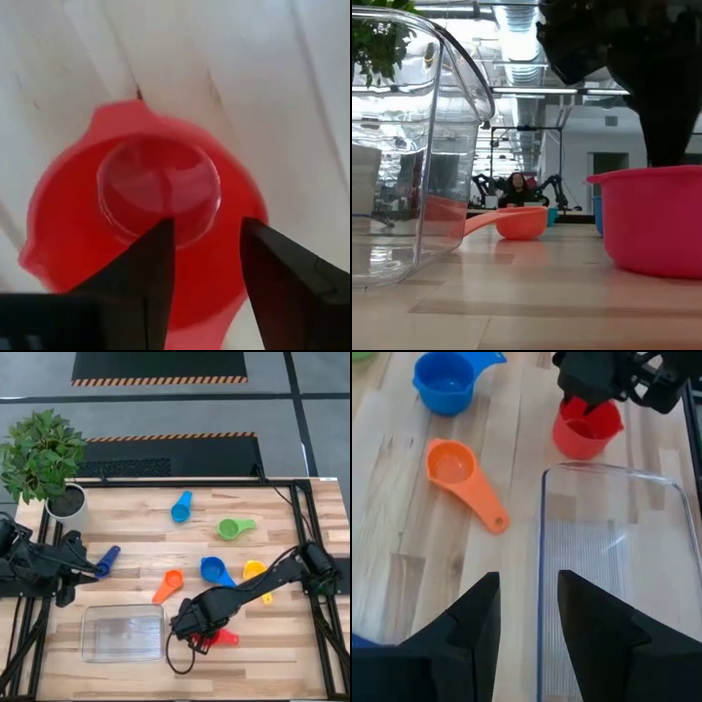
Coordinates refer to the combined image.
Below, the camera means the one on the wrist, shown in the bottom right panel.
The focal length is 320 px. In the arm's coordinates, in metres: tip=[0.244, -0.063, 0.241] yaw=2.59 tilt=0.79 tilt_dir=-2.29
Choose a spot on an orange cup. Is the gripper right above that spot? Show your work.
Orange cup: pixel (463, 479)
Going straight down, the gripper lands at: (470, 643)
Gap right in the picture ≈ -0.019 m
Gap up in the picture ≈ 0.191 m
Picture right, in the arm's axes = (cos(yaw), sin(yaw)) = (cos(2.59), sin(2.59)) = (-0.852, 0.524)
Picture up, in the arm's axes = (-sin(yaw), cos(yaw)) = (-0.524, -0.852)
Move = gap right · picture right + gap up · picture up = -0.019 · (-0.852, 0.524) + 0.191 · (-0.524, -0.852) = (-0.084, -0.173) m
Goal = tip + move = (0.244, -0.063) + (-0.084, -0.173) = (0.160, -0.236) m
Length of the move = √((-0.084)² + (-0.173)²) = 0.192 m
Lined up (within 0.02 m)? 0.192 ≥ 0.02, so no
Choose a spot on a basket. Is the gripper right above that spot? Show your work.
Basket: pixel (613, 566)
Going straight down, the gripper lands at: (470, 643)
Gap right in the picture ≈ 0.175 m
Gap up in the picture ≈ 0.094 m
Picture right, in the arm's axes = (cos(yaw), sin(yaw)) = (cos(2.59), sin(2.59)) = (-0.852, 0.524)
Picture up, in the arm's axes = (-sin(yaw), cos(yaw)) = (-0.524, -0.852)
Move = gap right · picture right + gap up · picture up = 0.175 · (-0.852, 0.524) + 0.094 · (-0.524, -0.852) = (-0.198, 0.012) m
Goal = tip + move = (0.244, -0.063) + (-0.198, 0.012) = (0.046, -0.051) m
Length of the move = √((-0.198)² + 0.012²) = 0.198 m
Lined up (within 0.02 m)? 0.198 ≥ 0.02, so no
